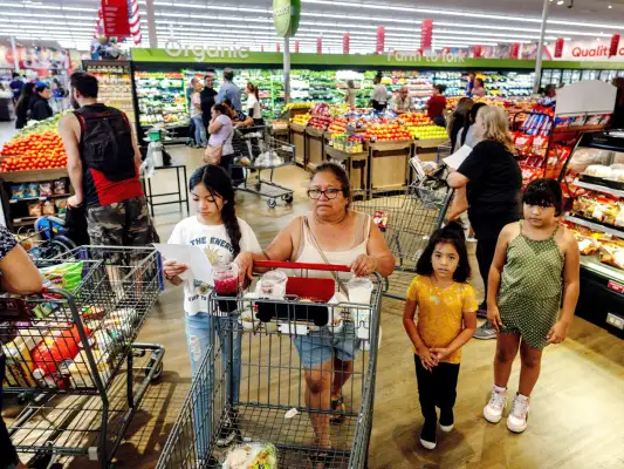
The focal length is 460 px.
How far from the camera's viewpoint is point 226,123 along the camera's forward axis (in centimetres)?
647

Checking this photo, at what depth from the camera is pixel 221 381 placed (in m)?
1.79

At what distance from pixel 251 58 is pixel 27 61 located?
25339mm

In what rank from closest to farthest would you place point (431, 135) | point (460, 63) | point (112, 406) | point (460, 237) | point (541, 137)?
1. point (460, 237)
2. point (112, 406)
3. point (541, 137)
4. point (431, 135)
5. point (460, 63)

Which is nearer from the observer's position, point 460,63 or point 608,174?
point 608,174

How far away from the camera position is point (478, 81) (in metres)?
10.6

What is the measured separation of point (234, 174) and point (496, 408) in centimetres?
612

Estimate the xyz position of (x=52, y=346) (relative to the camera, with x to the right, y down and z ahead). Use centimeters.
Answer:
(-117, 50, 206)

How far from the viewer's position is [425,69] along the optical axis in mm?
15490

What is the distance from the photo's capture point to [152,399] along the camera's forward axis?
2880mm

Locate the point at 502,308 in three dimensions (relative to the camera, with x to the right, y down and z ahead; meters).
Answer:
(1.05, 0.41, 2.58)

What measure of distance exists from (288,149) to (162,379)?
477cm

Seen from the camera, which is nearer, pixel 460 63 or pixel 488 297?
pixel 488 297

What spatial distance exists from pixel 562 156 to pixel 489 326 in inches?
67.0

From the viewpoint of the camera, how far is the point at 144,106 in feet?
44.1

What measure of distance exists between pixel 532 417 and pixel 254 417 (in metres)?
1.61

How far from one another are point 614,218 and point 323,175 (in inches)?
111

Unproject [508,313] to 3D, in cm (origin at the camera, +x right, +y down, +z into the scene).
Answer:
(107, 43, 255)

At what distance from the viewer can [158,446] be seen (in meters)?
2.50

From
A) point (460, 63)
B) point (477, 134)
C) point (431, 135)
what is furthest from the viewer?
point (460, 63)

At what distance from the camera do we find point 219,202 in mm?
2158

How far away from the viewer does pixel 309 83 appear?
14.7 m

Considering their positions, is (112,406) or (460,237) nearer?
(460,237)
